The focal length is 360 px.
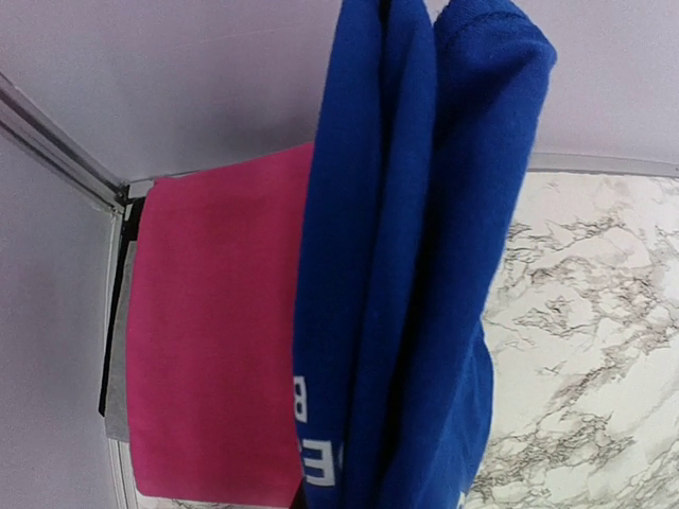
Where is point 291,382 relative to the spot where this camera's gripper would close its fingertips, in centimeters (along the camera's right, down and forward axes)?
(-3.8, 2.9, 13.9)

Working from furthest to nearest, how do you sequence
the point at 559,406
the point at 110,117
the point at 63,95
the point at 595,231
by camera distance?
the point at 595,231, the point at 559,406, the point at 110,117, the point at 63,95

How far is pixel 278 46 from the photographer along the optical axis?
22.2cm

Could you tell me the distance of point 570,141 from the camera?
0.339m

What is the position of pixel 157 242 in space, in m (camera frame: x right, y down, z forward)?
(-0.148, -0.015, 0.254)

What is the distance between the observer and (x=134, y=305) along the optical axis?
0.795 feet

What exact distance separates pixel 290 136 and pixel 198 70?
11.9 centimetres

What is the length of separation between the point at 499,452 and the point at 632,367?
0.184m

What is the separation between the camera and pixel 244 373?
0.232 m

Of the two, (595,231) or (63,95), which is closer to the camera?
(63,95)

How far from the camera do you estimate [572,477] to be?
10.67 inches

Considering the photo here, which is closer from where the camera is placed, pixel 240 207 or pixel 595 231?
pixel 240 207

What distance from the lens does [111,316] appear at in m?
0.298

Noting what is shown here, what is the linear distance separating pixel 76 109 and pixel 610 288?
0.570 m

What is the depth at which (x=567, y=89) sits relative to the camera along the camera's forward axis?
258 mm

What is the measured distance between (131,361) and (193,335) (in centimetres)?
5.8

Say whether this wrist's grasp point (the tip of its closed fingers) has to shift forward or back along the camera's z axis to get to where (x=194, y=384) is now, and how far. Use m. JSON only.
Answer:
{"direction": "forward", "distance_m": 0.135}

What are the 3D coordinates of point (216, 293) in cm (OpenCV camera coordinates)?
(-9.3, 2.3, 24.6)

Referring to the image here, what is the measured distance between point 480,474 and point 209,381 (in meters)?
0.255

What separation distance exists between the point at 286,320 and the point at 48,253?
0.916ft

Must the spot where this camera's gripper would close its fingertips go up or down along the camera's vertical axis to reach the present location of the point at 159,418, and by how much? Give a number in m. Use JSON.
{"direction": "down", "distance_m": 0.060}

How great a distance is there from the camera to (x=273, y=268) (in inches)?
9.90

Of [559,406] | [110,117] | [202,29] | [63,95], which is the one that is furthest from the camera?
[559,406]

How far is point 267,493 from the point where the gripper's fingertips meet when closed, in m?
0.165

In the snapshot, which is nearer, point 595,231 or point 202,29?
point 202,29

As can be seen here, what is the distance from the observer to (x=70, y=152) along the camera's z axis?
0.292 meters

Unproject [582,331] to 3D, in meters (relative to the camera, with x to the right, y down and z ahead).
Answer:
(0.245, 0.072, 0.311)
